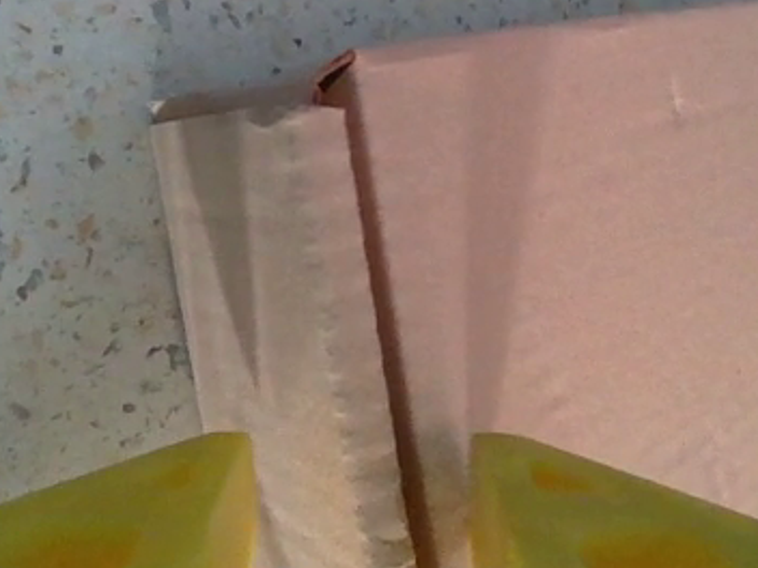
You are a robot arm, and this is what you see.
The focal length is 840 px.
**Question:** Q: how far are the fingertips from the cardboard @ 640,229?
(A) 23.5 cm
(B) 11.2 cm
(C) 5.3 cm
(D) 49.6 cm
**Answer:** C

